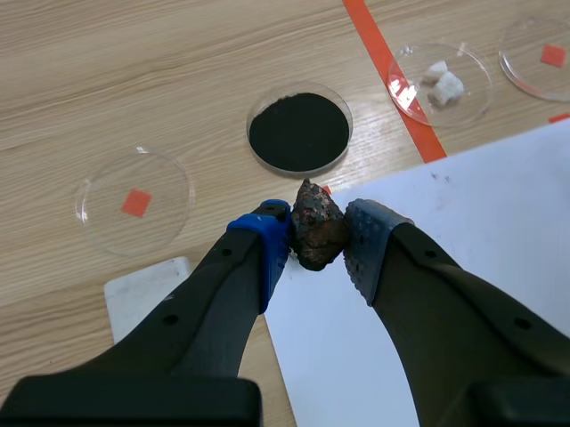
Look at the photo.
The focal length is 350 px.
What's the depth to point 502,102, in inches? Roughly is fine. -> 12 in.
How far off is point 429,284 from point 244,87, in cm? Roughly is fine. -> 27 cm.
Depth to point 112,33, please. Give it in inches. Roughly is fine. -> 14 in.
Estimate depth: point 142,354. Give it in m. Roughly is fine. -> 0.07 m.
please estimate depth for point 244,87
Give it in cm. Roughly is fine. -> 32 cm.
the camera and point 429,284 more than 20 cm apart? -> Nope.
